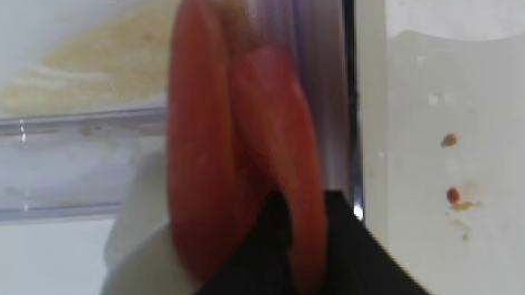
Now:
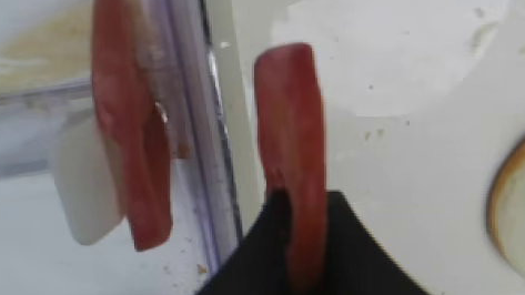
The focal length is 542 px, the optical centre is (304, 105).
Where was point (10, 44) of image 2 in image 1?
[59, 51]
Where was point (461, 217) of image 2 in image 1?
out of view
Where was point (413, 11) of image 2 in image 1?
out of view
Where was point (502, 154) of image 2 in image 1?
out of view
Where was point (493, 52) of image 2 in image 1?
out of view
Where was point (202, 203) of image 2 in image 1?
hidden
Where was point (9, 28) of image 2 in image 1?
[57, 29]
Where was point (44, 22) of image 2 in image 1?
[106, 24]
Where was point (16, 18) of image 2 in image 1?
[66, 15]
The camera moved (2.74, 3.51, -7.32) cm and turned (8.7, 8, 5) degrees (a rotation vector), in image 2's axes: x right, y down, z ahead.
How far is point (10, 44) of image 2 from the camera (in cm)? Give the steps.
Same point in image 1: (59, 51)
Lens distortion: small
With the camera's turn undone = (59, 51) rotated by (-8.7, -8, -5) degrees = (-39, 159)
Shift in y = 159 - 44 = 115 px
Pixels from centre = 159 - 105 = 54 px
Depth = (focal length * move down - pixels from centre * move ahead) / shift = (542 * 3.51 - 54 * (-7.32)) / 115 = (1902.42 - (-395.28)) / 115 = 2297.7 / 115 = 20.0 cm
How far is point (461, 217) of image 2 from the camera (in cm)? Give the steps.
Same point in image 1: out of view, so can't triangulate
Estimated depth: about 26.0 cm
